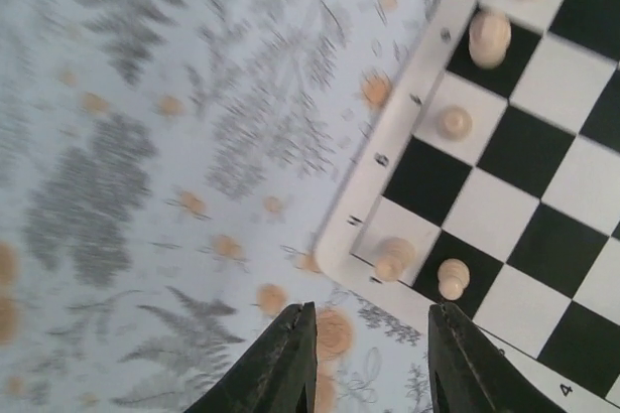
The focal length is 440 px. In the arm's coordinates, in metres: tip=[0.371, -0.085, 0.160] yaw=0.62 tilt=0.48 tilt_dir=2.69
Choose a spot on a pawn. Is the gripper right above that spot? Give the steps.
Pawn: at (397, 249)
Going straight down, the gripper lands at: (436, 227)
Error right in the picture ≈ -0.020 m
Error up in the picture ≈ -0.010 m
Picture right, in the arm's axes = (cos(yaw), sin(yaw)) = (cos(0.62), sin(0.62)) = (0.814, 0.581)
Picture up, in the arm's axes = (-sin(yaw), cos(yaw)) = (-0.581, 0.814)
Move = error right × picture right + error up × picture up = -0.020 × (0.814, 0.581) + (-0.010) × (-0.581, 0.814) = (-0.010, -0.020) m
Target = tip + move = (0.371, -0.085) + (-0.010, -0.020) = (0.361, -0.105) m
Length of the move = √((-0.010)² + (-0.020)²) = 0.022 m
Lined up (within 0.02 m)? 0.022 ≥ 0.02, so no
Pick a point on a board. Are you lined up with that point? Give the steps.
Board: at (602, 201)
Going straight down, the gripper lands at: (436, 227)
Error right in the picture ≈ 0.081 m
Error up in the picture ≈ 0.015 m
Picture right, in the arm's axes = (cos(yaw), sin(yaw)) = (cos(0.62), sin(0.62)) = (0.814, 0.581)
Picture up, in the arm's axes = (-sin(yaw), cos(yaw)) = (-0.581, 0.814)
Move = error right × picture right + error up × picture up = 0.081 × (0.814, 0.581) + 0.015 × (-0.581, 0.814) = (0.057, 0.059) m
Target = tip + move = (0.371, -0.085) + (0.057, 0.059) = (0.428, -0.026) m
Length of the move = √(0.057² + 0.059²) = 0.082 m
Lined up (within 0.02 m)? 0.082 ≥ 0.02, so no
